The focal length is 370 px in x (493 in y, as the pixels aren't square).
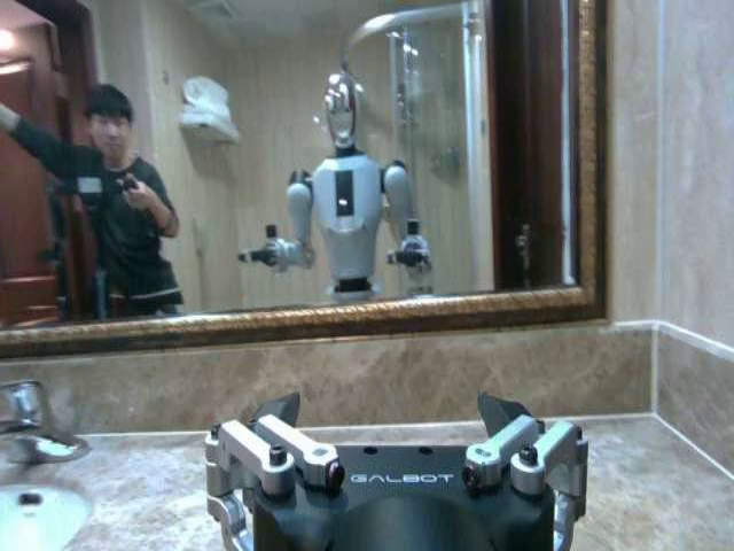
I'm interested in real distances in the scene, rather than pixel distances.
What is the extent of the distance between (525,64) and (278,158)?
2027mm

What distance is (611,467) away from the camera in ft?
1.74

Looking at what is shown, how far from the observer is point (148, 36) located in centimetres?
222.9

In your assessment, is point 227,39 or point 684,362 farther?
point 227,39

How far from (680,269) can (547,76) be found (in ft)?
3.21

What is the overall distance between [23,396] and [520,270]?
1697 mm

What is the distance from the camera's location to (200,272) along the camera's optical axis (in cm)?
260.4

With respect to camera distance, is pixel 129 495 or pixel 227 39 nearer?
pixel 129 495

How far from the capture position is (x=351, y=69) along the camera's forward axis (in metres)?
2.56

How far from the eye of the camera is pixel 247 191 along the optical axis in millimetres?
3032

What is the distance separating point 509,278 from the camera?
174.9cm

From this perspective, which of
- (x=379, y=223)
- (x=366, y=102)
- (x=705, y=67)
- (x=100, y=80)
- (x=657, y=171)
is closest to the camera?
(x=705, y=67)

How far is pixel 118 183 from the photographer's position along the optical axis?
1.65 meters

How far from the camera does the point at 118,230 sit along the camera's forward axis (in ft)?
5.35

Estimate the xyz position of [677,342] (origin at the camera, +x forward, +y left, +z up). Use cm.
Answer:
(58.7, -48.5, -7.0)

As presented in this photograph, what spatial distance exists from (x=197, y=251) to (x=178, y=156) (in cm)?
49.0

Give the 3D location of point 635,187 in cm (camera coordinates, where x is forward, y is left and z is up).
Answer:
(64.1, -45.8, 12.4)

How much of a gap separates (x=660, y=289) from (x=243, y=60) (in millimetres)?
3175

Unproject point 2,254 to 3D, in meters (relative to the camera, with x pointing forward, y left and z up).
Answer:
(2.107, 2.091, 0.124)

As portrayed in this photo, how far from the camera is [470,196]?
2209mm

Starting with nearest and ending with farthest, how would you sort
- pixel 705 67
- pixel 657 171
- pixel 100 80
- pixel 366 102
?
pixel 705 67 < pixel 657 171 < pixel 100 80 < pixel 366 102

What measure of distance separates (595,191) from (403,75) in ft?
6.59
